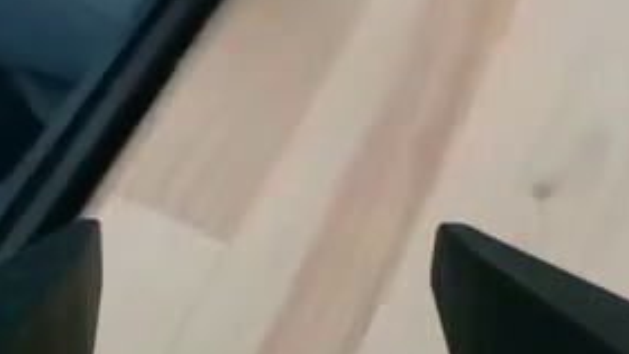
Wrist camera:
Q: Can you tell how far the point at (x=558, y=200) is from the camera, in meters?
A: roughly 0.22 m
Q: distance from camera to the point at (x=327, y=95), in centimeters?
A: roughly 25 cm
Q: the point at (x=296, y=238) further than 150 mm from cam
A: yes
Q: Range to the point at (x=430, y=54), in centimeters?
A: roughly 25 cm
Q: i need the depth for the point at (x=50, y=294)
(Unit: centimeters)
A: roughly 8 cm
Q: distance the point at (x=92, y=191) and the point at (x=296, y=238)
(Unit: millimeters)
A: roughly 70 mm
